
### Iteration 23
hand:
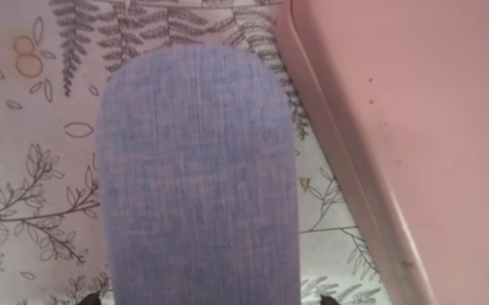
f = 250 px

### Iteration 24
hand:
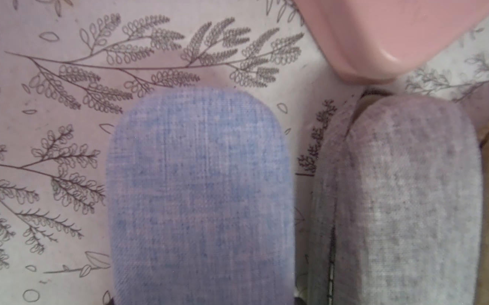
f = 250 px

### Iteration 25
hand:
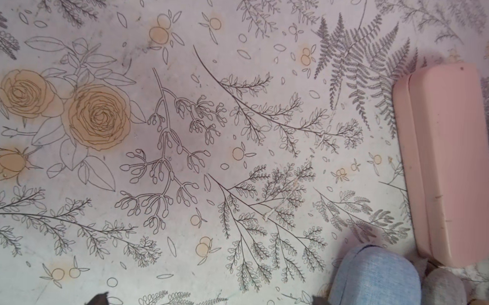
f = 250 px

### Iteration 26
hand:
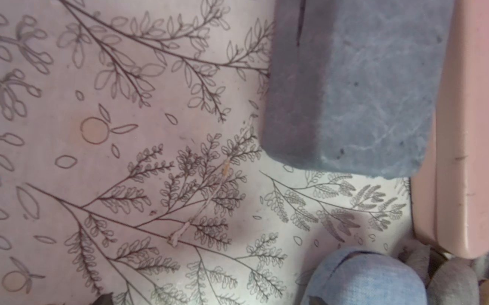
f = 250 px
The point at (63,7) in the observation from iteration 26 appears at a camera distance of 7.6 cm.
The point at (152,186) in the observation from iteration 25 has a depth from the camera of 16.2 cm.
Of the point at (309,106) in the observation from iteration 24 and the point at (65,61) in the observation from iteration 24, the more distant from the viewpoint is the point at (309,106) in the observation from iteration 24.
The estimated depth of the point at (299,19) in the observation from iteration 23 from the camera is 8.4 cm.
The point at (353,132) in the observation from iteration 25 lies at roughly 23.1 cm from the camera.
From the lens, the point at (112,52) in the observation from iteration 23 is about 9.1 cm away.
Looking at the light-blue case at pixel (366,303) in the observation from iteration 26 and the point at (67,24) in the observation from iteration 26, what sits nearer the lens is the point at (67,24) in the observation from iteration 26.
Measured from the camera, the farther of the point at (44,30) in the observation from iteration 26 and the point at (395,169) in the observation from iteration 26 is the point at (395,169) in the observation from iteration 26.
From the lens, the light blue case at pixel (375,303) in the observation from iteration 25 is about 18.8 cm away.
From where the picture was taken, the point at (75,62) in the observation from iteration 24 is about 9.0 cm away.
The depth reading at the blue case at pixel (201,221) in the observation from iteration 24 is 6.9 cm.
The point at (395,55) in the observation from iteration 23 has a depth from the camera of 8.1 cm.
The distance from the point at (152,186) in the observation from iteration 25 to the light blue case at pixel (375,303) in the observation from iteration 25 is 17.6 cm.
